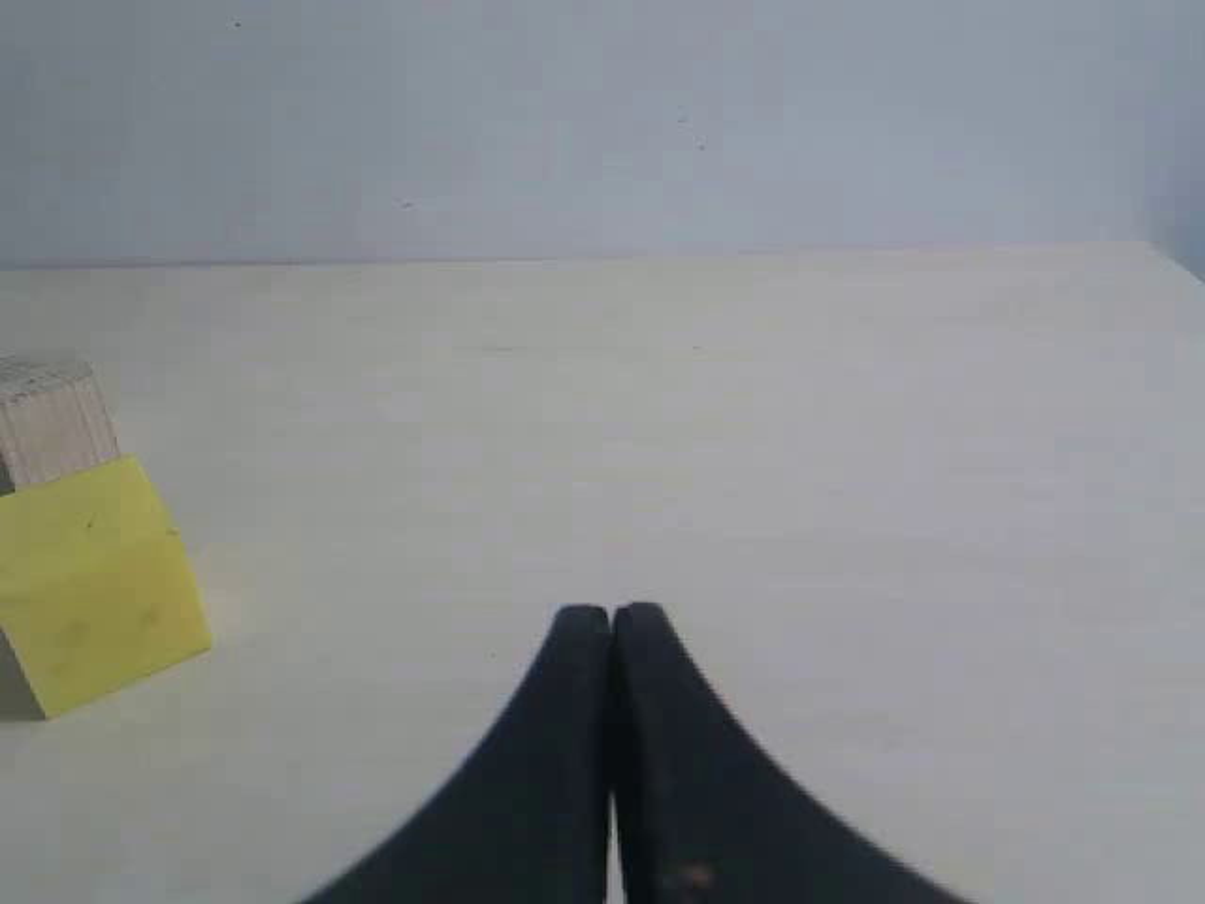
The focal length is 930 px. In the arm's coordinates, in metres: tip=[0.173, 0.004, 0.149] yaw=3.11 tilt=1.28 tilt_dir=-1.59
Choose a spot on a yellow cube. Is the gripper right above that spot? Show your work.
Yellow cube: at (96, 584)
Spot straight below the gripper: below the picture
Error right in the picture ≈ -0.176 m
Error up in the picture ≈ 0.152 m
Picture right, in the arm's axes = (cos(yaw), sin(yaw)) = (cos(3.11), sin(3.11)) = (-1.000, 0.032)
Picture up, in the arm's axes = (-sin(yaw), cos(yaw)) = (-0.032, -1.000)
Move = error right × picture right + error up × picture up = -0.176 × (-1.000, 0.032) + 0.152 × (-0.032, -1.000) = (0.171, -0.158) m
Target = tip + move = (0.173, 0.004) + (0.171, -0.158) = (0.344, -0.154) m
Length of the move = √(0.171² + (-0.158)²) = 0.233 m
Lined up (within 0.02 m)? 0.233 ≥ 0.02, so no
